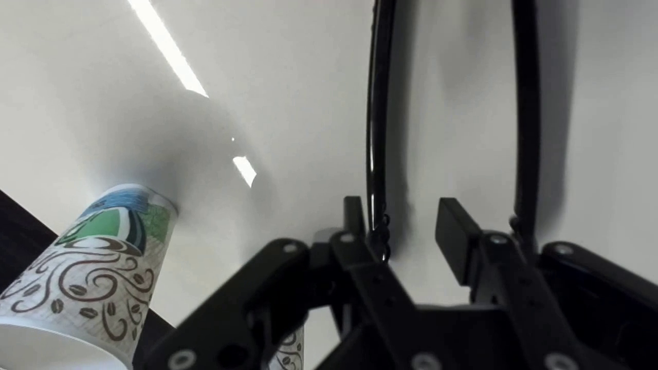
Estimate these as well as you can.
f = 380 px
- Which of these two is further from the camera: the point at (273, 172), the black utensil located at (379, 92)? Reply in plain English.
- Of the point at (273, 172) and the black utensil located at (379, 92), the more distant from the viewpoint is the point at (273, 172).
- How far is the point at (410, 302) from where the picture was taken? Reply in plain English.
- The point at (410, 302) lies at roughly 8.9cm from the camera.
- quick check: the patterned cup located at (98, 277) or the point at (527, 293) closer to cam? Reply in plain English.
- Between the patterned cup located at (98, 277) and the point at (527, 293), the one closer to the camera is the point at (527, 293).
